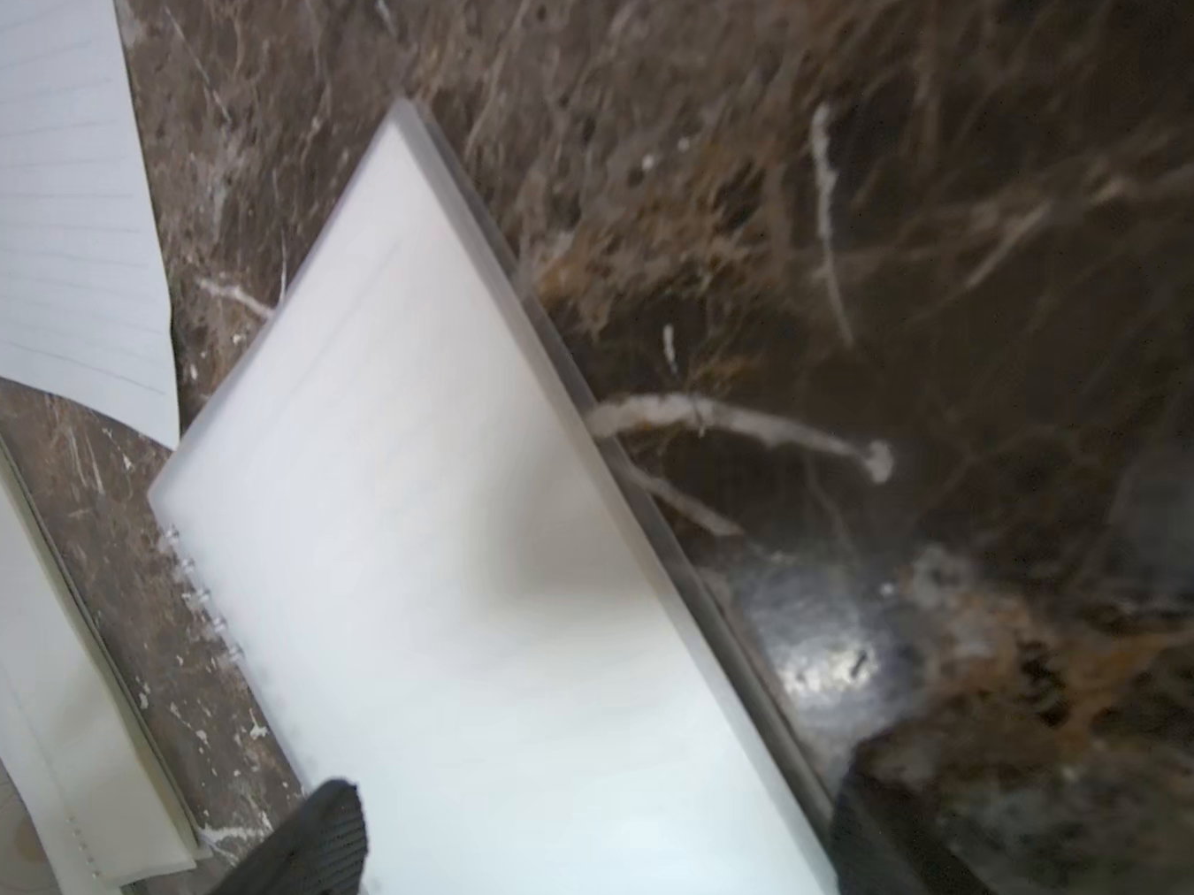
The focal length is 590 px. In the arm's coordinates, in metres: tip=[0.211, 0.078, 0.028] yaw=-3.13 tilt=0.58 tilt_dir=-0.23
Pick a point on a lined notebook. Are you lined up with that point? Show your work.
Lined notebook: pixel (3, 14)
Going straight down, the gripper lands at: (661, 727)
Error right in the image: about -0.226 m
Error up in the image: about 0.142 m
Image right, in the arm's axes = (cos(yaw), sin(yaw)) = (cos(-3.13), sin(-3.13)) = (-1.000, -0.012)
Image up, in the arm's axes = (-sin(yaw), cos(yaw)) = (0.012, -1.000)
Move = error right * image right + error up * image up = -0.226 * (-1.000, -0.012) + 0.142 * (0.012, -1.000) = (0.228, -0.139) m
Target = tip + move = (0.211, 0.078) + (0.228, -0.139) = (0.439, -0.061) m
Length of the move = sqrt(0.228^2 + (-0.139)^2) = 0.267 m
Lined up (within 0.02 m)? 0.267 >= 0.02, so no
